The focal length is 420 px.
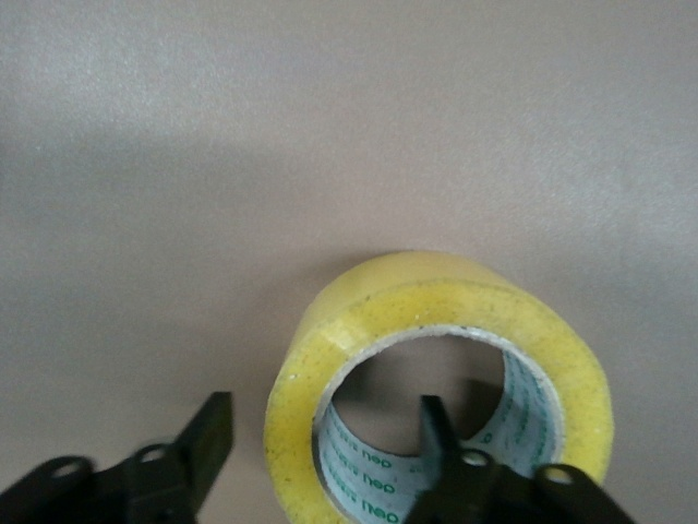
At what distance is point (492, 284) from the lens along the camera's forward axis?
0.120m

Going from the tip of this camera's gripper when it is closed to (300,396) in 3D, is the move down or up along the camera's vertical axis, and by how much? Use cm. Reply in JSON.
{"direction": "up", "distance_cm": 2.5}

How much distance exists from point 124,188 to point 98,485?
0.105 metres

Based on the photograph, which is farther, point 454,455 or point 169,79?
point 169,79

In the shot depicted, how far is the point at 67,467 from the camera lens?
4.10 inches

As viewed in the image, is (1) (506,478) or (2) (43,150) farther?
(2) (43,150)

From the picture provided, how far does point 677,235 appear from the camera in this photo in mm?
162

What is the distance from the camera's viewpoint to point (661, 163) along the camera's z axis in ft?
0.515

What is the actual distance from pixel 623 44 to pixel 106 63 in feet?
0.615

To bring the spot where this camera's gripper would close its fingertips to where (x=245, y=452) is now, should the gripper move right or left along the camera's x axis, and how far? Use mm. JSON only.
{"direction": "left", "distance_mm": 36}

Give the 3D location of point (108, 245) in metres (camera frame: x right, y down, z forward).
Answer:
(-0.097, -0.009, 0.166)

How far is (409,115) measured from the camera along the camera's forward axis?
15.6 centimetres

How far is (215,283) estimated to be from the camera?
0.169 metres

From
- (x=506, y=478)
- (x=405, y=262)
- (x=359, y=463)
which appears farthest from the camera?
(x=359, y=463)

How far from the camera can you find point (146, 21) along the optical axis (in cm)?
15.1

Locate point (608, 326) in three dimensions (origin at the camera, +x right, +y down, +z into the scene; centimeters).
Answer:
(10.3, 2.4, 16.9)

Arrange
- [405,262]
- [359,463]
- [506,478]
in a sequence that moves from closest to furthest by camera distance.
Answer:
[506,478], [405,262], [359,463]

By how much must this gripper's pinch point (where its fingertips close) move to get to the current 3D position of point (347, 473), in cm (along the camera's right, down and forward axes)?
(0.8, 1.3, -1.1)

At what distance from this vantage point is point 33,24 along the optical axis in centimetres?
15.2

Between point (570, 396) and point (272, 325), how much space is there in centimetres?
10.9

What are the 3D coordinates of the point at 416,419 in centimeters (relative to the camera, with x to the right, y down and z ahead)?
(2.7, 6.4, 17.8)

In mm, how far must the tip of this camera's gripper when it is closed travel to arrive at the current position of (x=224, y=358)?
50

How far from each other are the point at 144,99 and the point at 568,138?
0.520 ft

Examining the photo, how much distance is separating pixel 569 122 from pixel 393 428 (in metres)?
0.139

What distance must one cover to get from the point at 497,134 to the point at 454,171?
0.068 ft

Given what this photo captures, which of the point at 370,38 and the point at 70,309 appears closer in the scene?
the point at 370,38

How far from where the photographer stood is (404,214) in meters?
0.163
